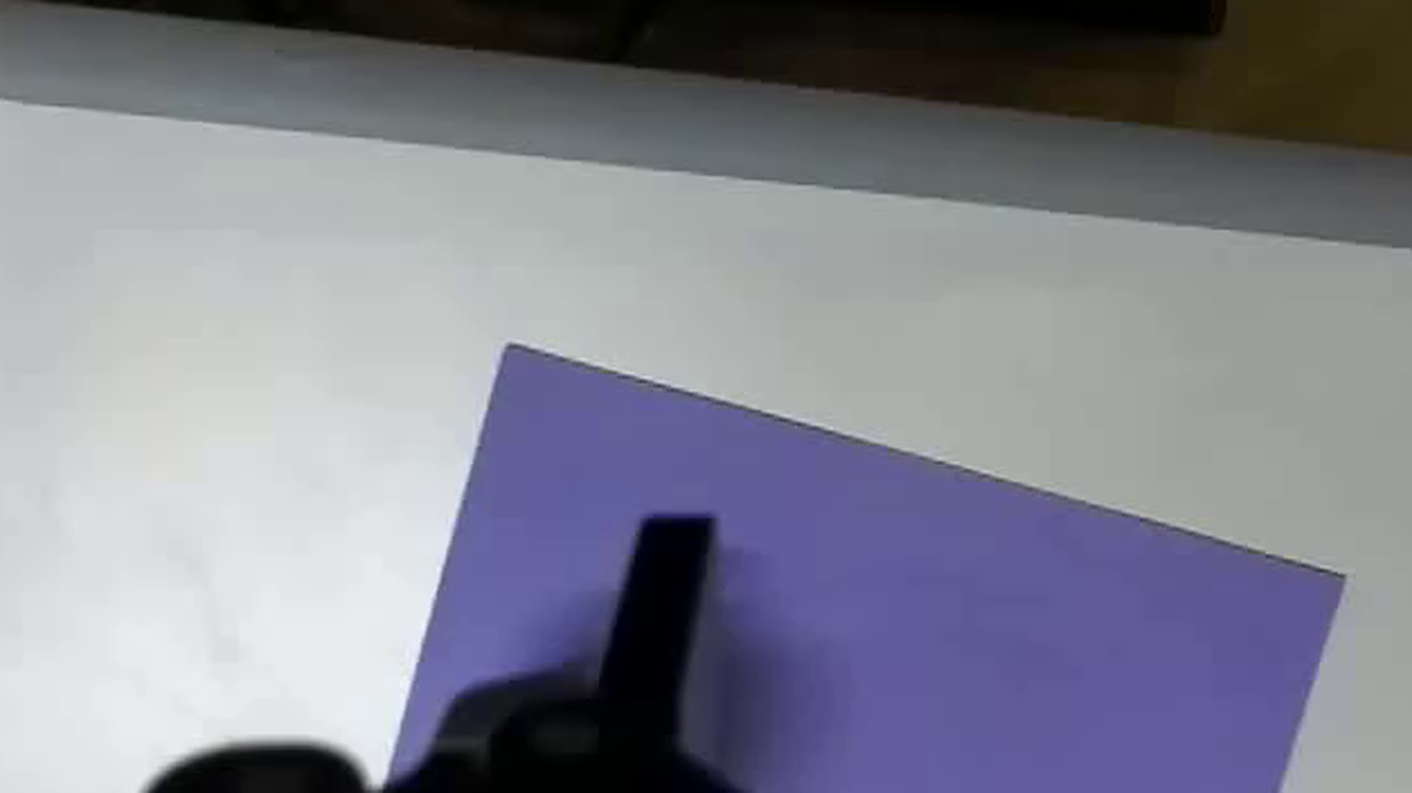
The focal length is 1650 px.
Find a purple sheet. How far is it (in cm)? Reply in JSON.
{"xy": [1005, 665], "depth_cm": 62.3}
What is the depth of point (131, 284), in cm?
58.1
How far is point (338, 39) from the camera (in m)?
0.580
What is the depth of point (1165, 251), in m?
0.603
